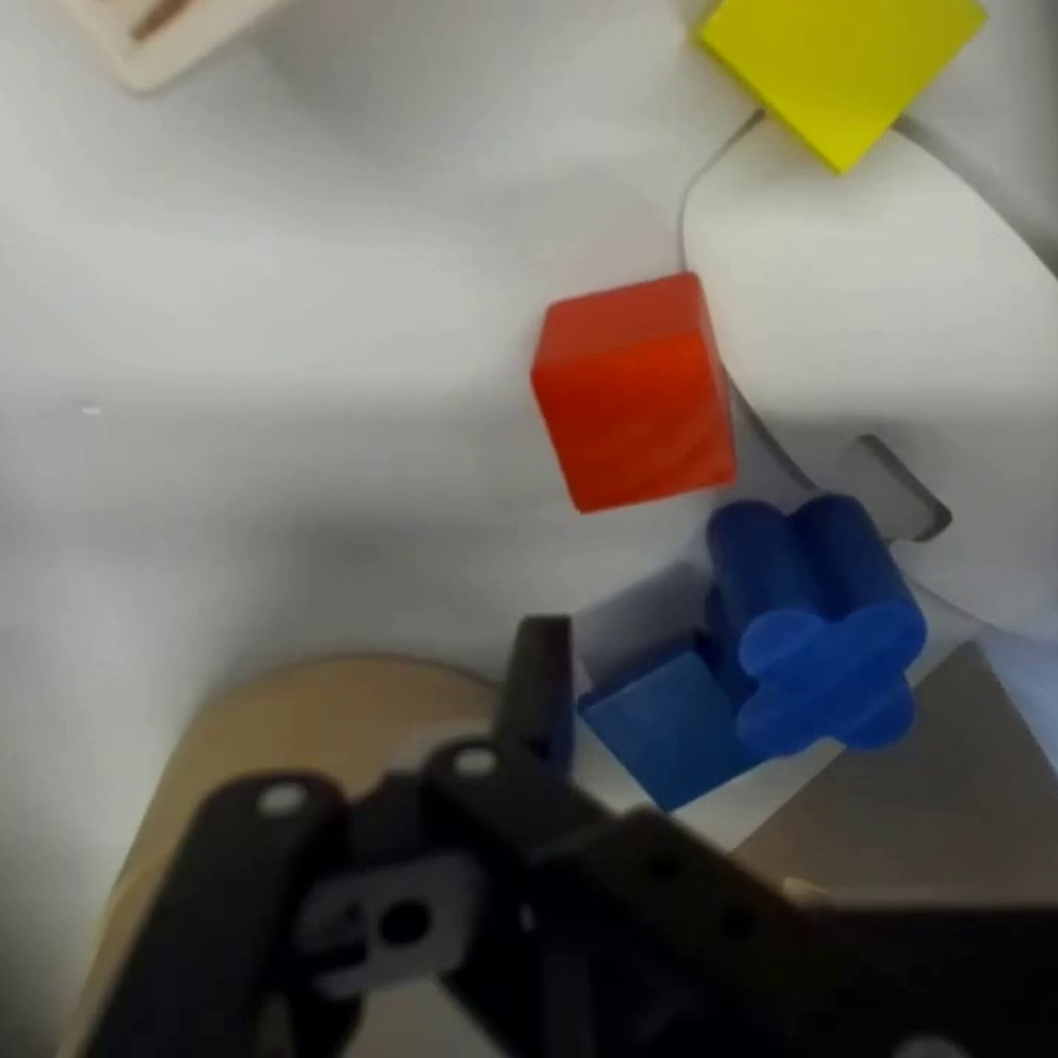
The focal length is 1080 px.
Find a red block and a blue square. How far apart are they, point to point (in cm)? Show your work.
Red block: at (642, 413), depth ≈ 17.7 cm
Blue square: at (670, 731), depth ≈ 22.7 cm
Offset in the image plane ≈ 6.2 cm
Depth offset = 22.7 - 17.7 = 5.0 cm
Total distance = √(offset in the image plane² + depth offset²) = √(6.2² + 5.0²) = 8.0 cm
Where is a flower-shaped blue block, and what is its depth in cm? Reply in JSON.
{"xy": [832, 682], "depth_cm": 19.4}
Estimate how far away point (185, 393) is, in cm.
19.7
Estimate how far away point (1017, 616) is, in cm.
24.7
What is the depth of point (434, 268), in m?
0.191
